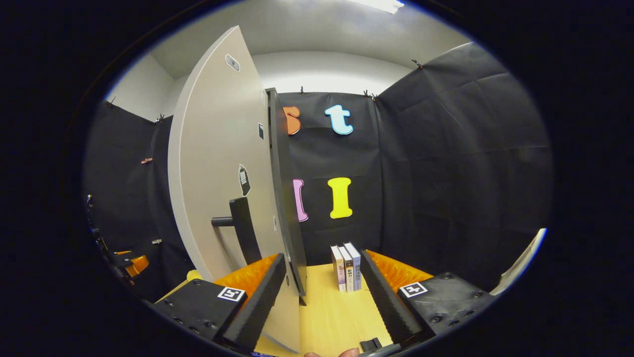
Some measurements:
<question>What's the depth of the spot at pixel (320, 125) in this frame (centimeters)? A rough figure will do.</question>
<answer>~37 centimeters.</answer>
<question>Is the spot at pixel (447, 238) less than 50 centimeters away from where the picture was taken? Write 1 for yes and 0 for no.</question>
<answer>1</answer>
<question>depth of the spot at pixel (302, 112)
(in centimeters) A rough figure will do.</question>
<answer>~36 centimeters.</answer>
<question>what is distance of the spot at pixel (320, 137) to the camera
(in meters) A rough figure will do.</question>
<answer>~0.37 meters.</answer>
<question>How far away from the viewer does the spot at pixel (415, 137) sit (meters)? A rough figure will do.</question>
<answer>~0.27 meters.</answer>
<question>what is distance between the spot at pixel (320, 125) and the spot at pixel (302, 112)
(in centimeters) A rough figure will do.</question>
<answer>~6 centimeters.</answer>
